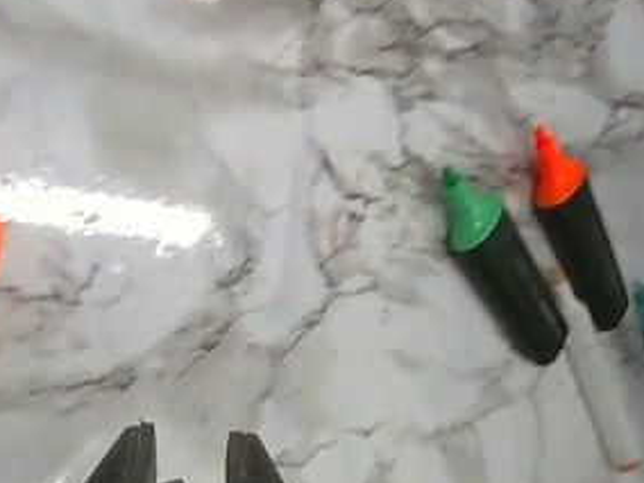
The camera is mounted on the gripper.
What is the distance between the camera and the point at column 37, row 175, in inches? 8.5
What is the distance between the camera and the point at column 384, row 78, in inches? 12.1
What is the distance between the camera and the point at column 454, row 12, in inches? 13.2
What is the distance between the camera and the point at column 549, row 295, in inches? 13.9
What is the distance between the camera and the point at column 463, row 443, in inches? 13.2
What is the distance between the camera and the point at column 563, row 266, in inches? 14.9
